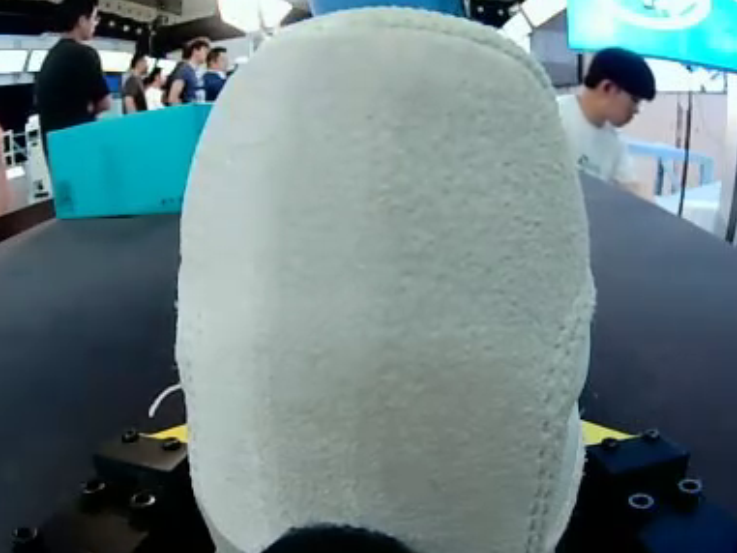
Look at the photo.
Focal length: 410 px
Need depth of the surface at (x=97, y=320) from the camera. Write numbers in words. Two hundred twenty-nine millimetres
I'm trying to figure out if the surface at (x=306, y=391) or the surface at (x=724, y=205) is closer to the camera. Which? The surface at (x=306, y=391)
Is the surface at (x=606, y=203) less than 400 millimetres from the camera? No
The surface at (x=606, y=203) to the surface at (x=724, y=205), how far? Write numbers in words. One thousand five hundred fifty-six millimetres
What's nearer the camera in this picture, the surface at (x=633, y=333) or the surface at (x=445, y=234)? The surface at (x=445, y=234)
